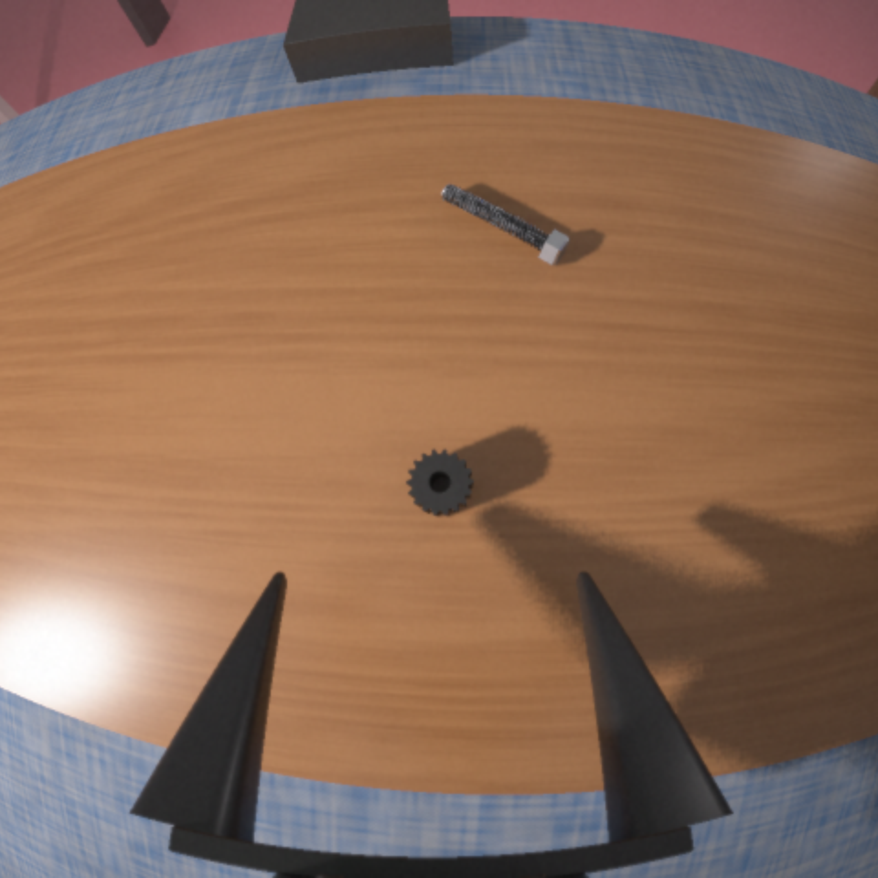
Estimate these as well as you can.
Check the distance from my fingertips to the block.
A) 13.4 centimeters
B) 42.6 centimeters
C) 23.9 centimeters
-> C)
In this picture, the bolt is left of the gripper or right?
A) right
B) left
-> A)
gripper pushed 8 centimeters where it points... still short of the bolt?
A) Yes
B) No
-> A)
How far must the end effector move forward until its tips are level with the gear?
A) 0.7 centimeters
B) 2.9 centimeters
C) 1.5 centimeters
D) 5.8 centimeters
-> B)
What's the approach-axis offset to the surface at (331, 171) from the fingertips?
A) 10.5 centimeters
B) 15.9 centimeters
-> B)
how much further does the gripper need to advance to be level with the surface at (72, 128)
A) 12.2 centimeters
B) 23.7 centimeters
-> B)
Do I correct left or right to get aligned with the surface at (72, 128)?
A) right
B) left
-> B)
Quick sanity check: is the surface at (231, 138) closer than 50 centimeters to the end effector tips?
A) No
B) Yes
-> B)
